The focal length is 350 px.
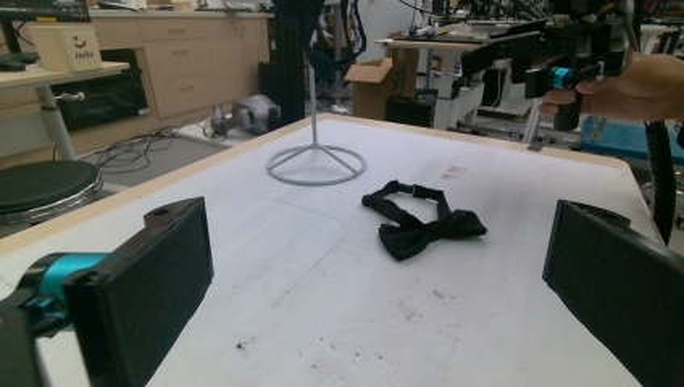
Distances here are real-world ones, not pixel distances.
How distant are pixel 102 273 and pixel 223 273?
242mm

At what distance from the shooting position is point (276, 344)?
0.23m

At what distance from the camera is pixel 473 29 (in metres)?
2.05

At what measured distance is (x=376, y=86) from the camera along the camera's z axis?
220.1cm

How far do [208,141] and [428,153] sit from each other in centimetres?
217.9

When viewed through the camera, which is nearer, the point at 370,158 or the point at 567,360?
the point at 567,360

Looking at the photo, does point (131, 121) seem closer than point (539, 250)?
No

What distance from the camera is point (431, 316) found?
245 mm

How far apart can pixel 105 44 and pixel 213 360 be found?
2776mm

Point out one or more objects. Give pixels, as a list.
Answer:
- bow tie (423,224)

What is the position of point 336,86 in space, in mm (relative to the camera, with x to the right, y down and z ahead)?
(-59, -1086, 3551)

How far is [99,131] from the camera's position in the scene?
94.87 inches

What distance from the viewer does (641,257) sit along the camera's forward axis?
0.208 ft

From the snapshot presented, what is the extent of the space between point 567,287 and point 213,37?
330.6 centimetres

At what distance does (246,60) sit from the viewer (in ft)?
10.56

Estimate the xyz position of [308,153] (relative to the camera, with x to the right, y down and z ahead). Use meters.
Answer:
(-0.050, -0.059, 0.527)

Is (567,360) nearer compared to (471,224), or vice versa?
(567,360)

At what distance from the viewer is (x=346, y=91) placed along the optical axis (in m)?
3.53
